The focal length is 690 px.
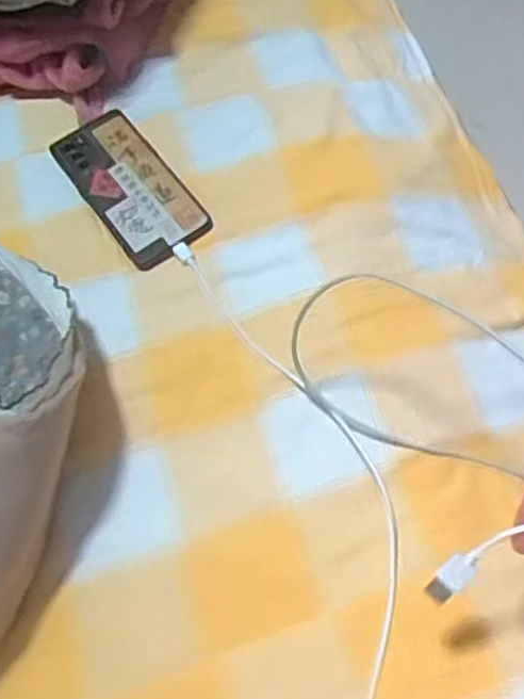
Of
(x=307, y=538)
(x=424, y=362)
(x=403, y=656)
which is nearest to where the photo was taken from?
(x=403, y=656)

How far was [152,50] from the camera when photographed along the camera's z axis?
634 mm

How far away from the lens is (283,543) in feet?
1.495

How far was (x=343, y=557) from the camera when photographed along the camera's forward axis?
17.58 inches

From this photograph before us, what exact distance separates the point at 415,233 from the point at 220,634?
33.9cm

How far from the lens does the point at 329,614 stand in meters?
0.432

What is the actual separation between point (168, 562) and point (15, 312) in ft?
0.710

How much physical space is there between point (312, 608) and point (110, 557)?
0.133 metres

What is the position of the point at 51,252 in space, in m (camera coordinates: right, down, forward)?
(-0.169, -0.079, 0.563)

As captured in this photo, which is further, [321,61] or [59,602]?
[321,61]

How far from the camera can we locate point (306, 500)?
1.533 feet

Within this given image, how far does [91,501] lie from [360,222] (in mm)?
297

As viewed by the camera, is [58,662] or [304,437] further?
[304,437]

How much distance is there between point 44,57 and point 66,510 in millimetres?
402

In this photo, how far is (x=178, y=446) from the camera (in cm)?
49.4

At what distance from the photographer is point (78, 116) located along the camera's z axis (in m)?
0.659

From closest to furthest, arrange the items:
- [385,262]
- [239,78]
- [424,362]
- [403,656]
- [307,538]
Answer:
[403,656] < [307,538] < [424,362] < [385,262] < [239,78]

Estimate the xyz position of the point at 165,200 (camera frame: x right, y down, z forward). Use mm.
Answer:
(-81, -126, 585)

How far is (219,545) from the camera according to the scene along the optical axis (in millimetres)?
459

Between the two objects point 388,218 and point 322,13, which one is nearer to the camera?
point 388,218

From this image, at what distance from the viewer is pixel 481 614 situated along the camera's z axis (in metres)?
0.425

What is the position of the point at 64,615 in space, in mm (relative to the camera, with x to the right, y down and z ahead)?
(-122, 164, 444)

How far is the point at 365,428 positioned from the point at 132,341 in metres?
0.188
